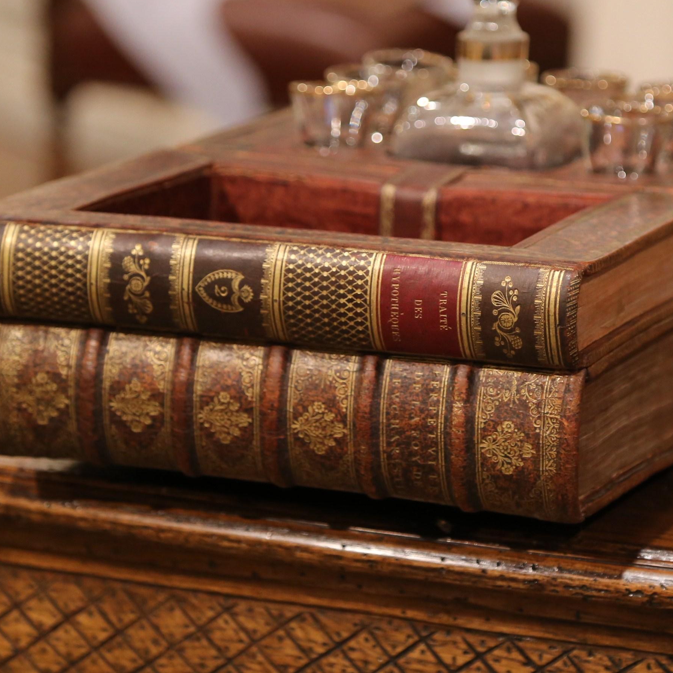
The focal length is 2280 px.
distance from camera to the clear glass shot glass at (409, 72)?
129.3 cm
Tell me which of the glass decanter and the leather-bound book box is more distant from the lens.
the glass decanter
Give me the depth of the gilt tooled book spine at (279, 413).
103.3 cm
